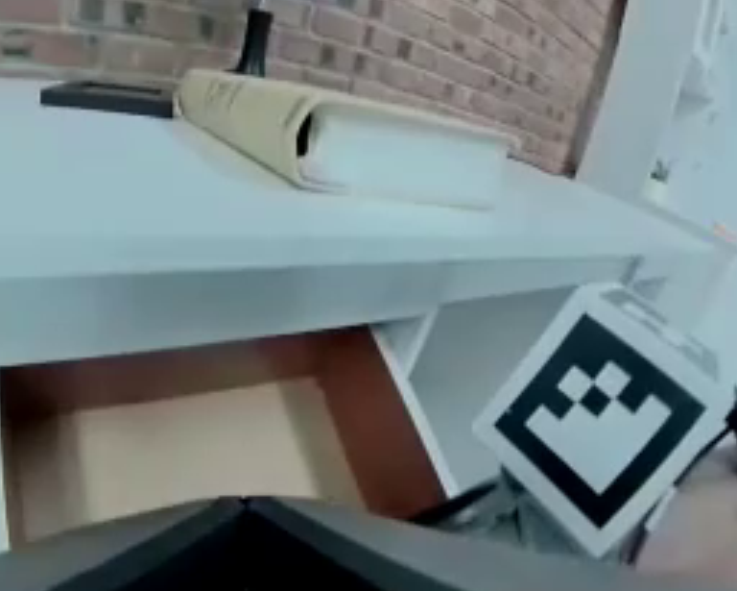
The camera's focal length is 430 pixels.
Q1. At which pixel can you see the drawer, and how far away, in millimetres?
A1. 159,433, 312 mm

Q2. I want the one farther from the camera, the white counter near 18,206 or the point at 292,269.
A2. the point at 292,269

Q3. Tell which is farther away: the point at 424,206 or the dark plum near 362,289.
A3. I can't spot any dark plum.

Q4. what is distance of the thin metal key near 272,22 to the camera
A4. There isn't a thin metal key in this view.

